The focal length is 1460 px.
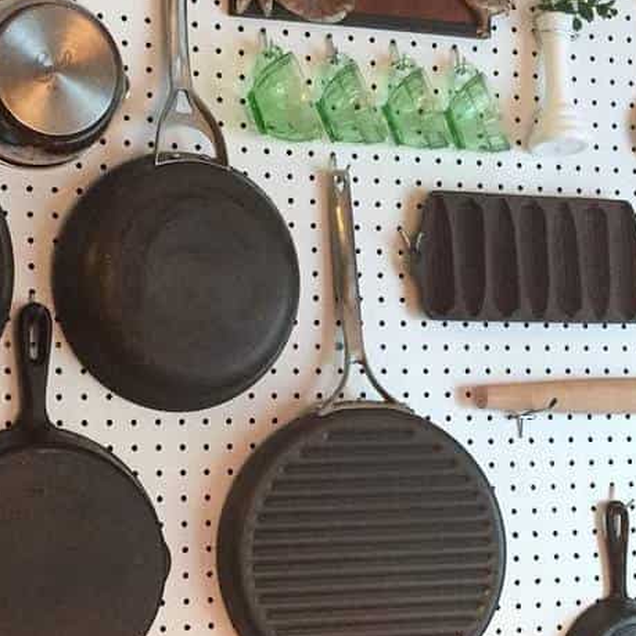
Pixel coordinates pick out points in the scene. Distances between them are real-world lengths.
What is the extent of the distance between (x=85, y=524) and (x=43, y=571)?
58 mm

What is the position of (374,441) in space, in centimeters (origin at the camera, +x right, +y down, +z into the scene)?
(6, 13, 148)

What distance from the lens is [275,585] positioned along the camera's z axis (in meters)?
1.42

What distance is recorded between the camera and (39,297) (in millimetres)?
1387

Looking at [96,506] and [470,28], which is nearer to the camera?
[96,506]

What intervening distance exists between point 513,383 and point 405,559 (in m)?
0.23

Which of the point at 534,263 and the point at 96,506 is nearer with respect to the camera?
the point at 96,506

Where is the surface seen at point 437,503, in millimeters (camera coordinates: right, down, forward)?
(123, 192, 1509)

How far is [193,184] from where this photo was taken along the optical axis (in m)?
1.44

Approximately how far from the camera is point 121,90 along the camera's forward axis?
142 centimetres

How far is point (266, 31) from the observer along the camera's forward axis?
4.99 feet

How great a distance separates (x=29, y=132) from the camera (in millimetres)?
1356

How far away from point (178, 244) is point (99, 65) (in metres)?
0.19

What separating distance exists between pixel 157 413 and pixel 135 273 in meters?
0.14

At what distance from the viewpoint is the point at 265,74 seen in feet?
4.90

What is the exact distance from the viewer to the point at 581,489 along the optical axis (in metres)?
1.62

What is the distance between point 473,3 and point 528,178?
7.9 inches

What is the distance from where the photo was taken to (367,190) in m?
1.55

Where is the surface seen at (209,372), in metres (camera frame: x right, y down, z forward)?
(-0.11, 0.05, 1.41)

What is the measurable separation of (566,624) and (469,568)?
0.16m
